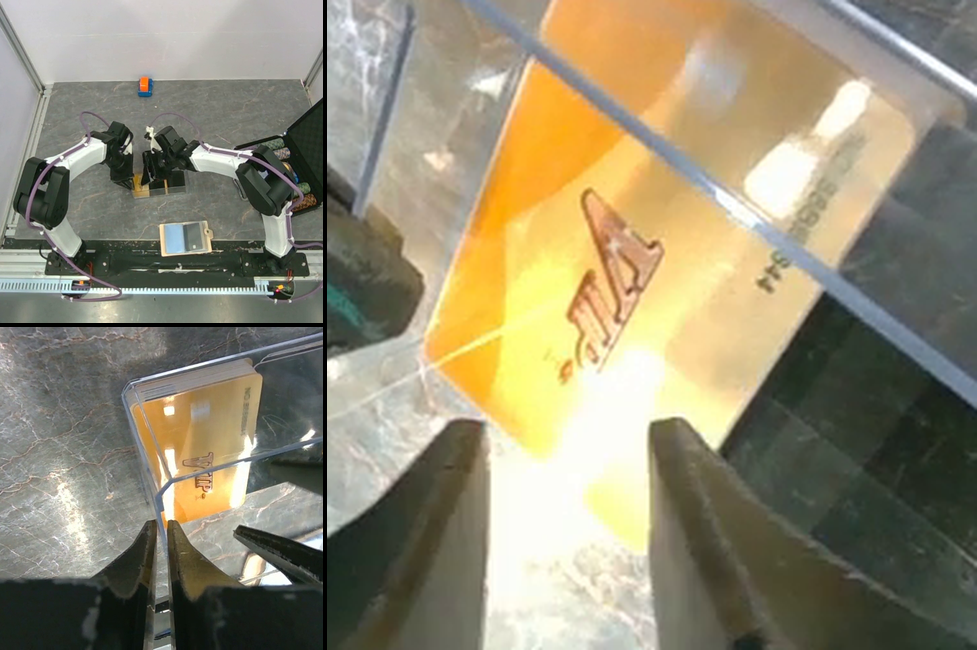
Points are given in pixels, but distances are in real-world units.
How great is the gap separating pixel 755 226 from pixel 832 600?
0.236ft

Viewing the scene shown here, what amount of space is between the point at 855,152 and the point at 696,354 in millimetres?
37

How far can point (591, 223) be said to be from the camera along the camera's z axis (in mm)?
165

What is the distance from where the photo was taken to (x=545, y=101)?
0.531 feet

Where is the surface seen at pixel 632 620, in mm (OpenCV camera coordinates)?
(-4, 58, 216)

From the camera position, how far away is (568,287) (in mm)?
171

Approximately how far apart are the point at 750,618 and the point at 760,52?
0.091 metres

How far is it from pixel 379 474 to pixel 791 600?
0.579 ft

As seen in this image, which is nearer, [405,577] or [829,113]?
[405,577]

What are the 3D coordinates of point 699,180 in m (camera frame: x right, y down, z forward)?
(0.006, -0.020, 0.150)

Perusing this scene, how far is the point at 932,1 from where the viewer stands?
14.4 cm

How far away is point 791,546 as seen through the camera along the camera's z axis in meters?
0.098

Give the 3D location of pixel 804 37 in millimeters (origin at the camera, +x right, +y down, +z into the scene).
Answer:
(20, -39, 151)

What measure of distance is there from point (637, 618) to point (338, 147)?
110mm

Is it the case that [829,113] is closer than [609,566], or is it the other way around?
[829,113]

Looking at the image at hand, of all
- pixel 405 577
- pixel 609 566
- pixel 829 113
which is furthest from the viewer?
pixel 609 566

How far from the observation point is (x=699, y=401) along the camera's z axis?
0.555 feet

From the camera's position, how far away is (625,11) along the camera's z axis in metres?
0.155

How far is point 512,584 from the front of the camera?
0.765 feet

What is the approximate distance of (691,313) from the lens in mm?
162

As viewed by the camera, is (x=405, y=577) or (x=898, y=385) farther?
(x=898, y=385)

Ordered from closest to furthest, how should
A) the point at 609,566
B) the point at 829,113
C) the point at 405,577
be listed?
the point at 405,577 → the point at 829,113 → the point at 609,566

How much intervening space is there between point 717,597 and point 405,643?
0.081 feet
